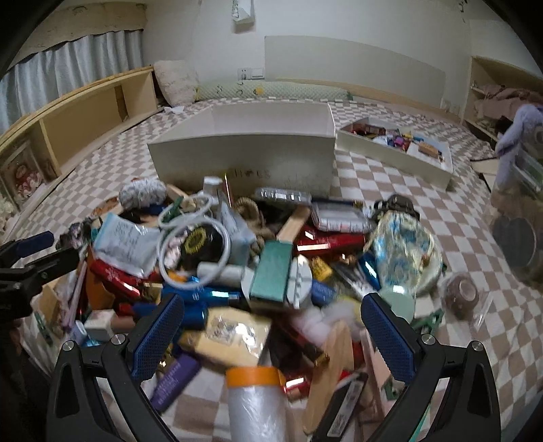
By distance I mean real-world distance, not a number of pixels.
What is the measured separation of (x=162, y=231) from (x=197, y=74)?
4.401 feet

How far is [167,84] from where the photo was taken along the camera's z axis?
0.80 metres

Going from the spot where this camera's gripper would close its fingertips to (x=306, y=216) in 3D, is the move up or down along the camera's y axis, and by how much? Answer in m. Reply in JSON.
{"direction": "up", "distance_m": 0.059}

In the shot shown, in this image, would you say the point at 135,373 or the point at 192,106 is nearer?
the point at 135,373

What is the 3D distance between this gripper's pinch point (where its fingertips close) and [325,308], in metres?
0.07

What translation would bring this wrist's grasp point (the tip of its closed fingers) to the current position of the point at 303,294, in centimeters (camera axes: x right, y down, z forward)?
(2.4, 1.4, 3.8)

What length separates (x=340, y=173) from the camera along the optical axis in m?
0.40

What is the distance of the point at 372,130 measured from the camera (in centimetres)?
50.4

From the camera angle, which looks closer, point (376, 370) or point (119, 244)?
point (376, 370)

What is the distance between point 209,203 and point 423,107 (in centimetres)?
147.8

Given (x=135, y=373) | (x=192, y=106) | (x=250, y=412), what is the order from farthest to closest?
(x=192, y=106) → (x=250, y=412) → (x=135, y=373)

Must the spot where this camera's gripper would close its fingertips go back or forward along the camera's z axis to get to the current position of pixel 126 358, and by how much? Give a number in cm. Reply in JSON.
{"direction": "back", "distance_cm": 7.5}

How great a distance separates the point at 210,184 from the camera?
11.13 inches

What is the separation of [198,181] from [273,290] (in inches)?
9.48

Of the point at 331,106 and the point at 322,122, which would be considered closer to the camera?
the point at 322,122

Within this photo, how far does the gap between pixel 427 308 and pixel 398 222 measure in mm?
106

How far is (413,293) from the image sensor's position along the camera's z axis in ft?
0.57

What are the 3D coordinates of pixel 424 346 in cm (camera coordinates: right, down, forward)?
(5.9, 4.4, 5.7)

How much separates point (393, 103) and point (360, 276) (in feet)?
4.28

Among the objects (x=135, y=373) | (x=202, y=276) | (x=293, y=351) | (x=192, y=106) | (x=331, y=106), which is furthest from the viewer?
(x=192, y=106)

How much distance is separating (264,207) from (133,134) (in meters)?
0.81

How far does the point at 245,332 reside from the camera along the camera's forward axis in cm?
16.3

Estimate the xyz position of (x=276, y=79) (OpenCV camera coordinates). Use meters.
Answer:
(0.015, -0.931, 1.015)

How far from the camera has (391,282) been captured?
0.642 feet

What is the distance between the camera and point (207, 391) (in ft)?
0.46

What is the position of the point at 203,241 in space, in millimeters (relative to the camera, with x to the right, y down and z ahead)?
(-71, 8, 205)

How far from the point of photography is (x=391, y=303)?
17.3cm
